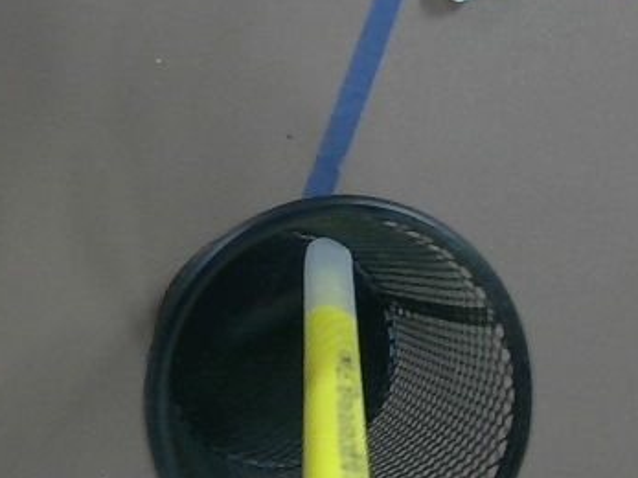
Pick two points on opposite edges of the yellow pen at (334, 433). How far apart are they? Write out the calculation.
Physical span ≈ 1.4 cm
Edges: (304, 433), (364, 433)
Span in pixels = 364 - 304 = 60 px
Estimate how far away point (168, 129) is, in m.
0.288
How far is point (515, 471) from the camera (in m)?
0.199
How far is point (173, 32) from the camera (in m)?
0.291
